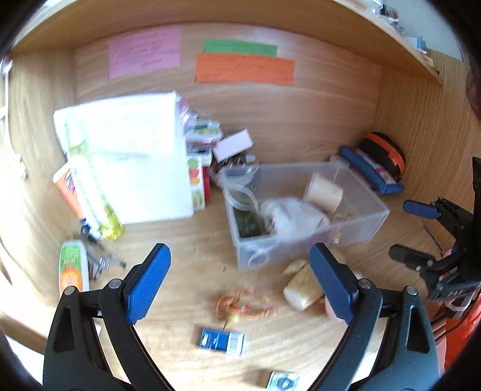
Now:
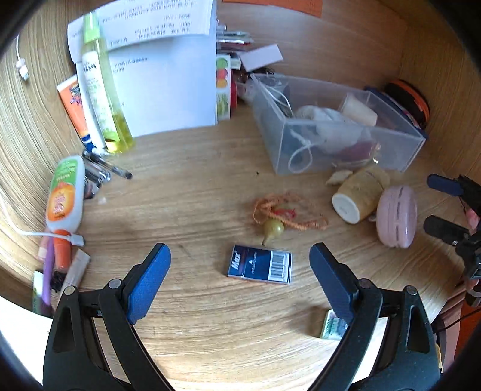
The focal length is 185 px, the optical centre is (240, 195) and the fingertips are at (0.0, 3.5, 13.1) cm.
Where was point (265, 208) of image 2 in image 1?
[225, 306]
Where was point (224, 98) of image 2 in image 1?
[198, 193]
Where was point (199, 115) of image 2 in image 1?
[177, 210]
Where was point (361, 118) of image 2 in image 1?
[325, 200]
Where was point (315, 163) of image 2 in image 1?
[274, 256]
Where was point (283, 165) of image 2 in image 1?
[243, 265]
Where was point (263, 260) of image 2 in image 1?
[224, 339]
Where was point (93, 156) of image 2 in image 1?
[91, 237]
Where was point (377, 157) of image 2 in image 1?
[338, 236]
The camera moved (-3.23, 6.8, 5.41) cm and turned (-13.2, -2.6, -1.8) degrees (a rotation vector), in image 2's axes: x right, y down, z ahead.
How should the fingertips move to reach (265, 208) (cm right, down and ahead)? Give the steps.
Same point in image 1: (225, 306)
Lens distortion: too large to triangulate
Depth ≈ 15.5 cm
Right of the camera = (x - centre x) * depth / focal length = (265 - 240) * 15.5 / 185 = 2.1 cm
Down from the camera = (y - centre y) * depth / focal length = (208 - 195) * 15.5 / 185 = 1.1 cm
From the fingertips = (right, down, depth) - fingertips = (2.1, 1.1, 15.5) - (0.0, 3.5, 13.1) = (2.1, -2.4, 2.4) cm
Between the fingers? no
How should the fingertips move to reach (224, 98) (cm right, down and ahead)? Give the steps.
Same point in image 1: (198, 193)
Lens distortion: too large to triangulate
Depth ≈ 25.0 cm
Right of the camera ≈ -2.4 cm
Down from the camera ≈ -14.5 cm
From the fingertips = (right, down, depth) - fingertips = (-2.4, -14.5, 25.0) - (0.0, 3.5, 13.1) = (-2.4, -18.0, 11.9) cm
Between the fingers? no
